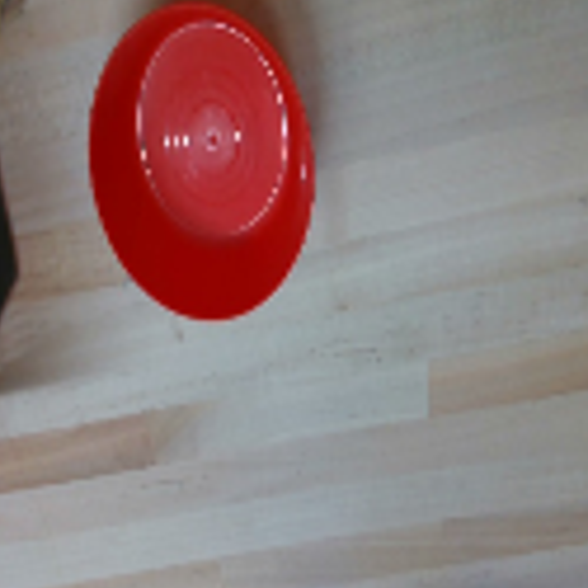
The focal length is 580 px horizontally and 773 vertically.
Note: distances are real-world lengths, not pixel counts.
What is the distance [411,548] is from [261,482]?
126mm

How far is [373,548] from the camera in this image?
0.458 metres

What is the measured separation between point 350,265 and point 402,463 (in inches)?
4.97

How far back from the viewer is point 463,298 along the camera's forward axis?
0.390 m

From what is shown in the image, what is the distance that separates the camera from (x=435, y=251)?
0.380 metres

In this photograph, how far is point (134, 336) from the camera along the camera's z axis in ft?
1.322

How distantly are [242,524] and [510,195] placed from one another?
26.6 centimetres

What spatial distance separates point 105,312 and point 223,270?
92 mm

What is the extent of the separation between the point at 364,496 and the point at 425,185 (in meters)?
0.185

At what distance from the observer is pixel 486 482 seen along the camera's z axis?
43.7cm

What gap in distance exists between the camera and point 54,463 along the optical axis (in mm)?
438

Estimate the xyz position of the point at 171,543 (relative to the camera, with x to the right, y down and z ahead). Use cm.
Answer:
(-9.6, 14.6, 45.8)

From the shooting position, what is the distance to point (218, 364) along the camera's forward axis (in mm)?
408

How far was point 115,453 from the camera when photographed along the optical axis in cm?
43.4

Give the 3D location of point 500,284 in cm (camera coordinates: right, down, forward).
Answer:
(13.7, -0.5, 38.6)

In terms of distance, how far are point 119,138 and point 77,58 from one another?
0.144ft

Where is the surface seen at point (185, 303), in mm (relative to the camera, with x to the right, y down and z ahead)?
(-66, 4, 353)

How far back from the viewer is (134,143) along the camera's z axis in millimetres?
353
